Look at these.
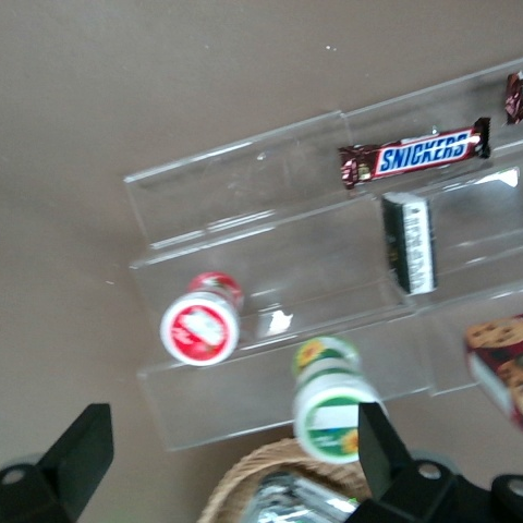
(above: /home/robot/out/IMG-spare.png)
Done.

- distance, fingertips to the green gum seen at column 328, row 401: 4.5 in.
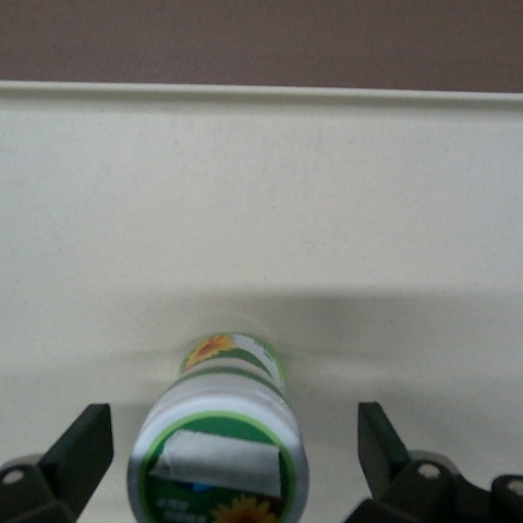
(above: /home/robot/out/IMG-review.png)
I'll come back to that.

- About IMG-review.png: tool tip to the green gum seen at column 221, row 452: 1.4 in.
